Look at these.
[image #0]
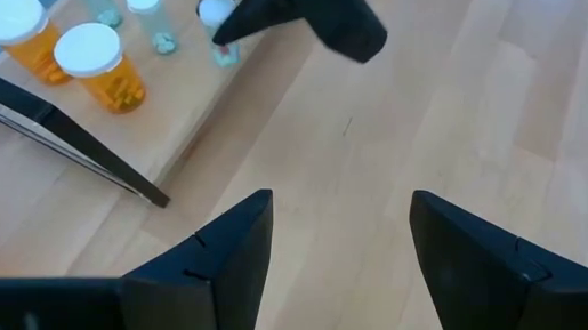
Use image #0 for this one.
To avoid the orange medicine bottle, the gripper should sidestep right.
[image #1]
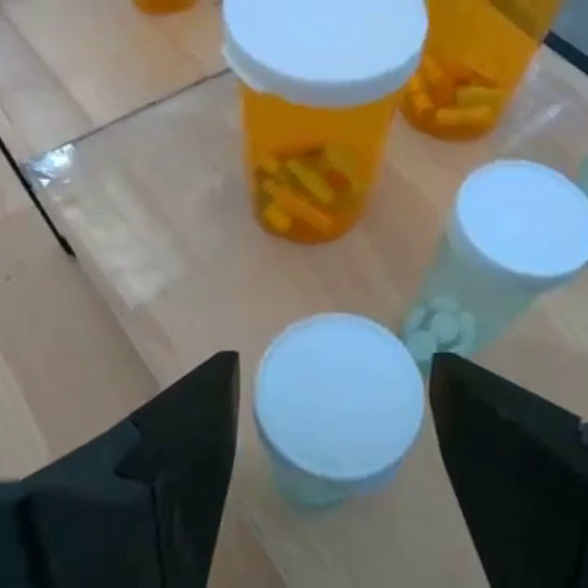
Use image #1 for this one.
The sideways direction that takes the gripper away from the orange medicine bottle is left.
